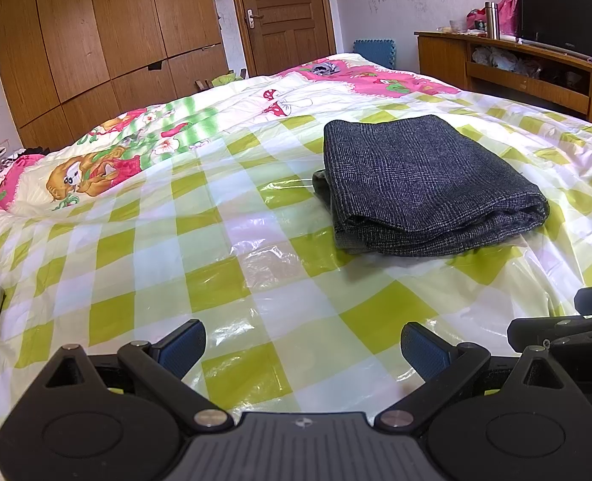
(1) Give the pixel coordinates of a door. Write 'unknown' for anything that's not in the picture.
Solution: (284, 11)
(2) is the shiny green-and-white checked plastic sheet at (216, 278) closer than 50 cm to the camera
Answer yes or no. Write 'unknown' for anything that's not in the picture.
Solution: Yes.
